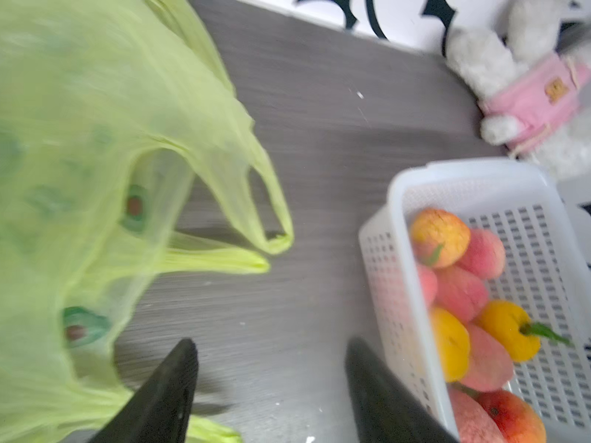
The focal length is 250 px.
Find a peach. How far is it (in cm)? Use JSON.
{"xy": [482, 260], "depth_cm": 30.3}
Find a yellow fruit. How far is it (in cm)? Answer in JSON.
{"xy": [450, 334], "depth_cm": 26.0}
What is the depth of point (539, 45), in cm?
40.5
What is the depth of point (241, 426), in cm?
23.5
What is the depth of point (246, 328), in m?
0.254
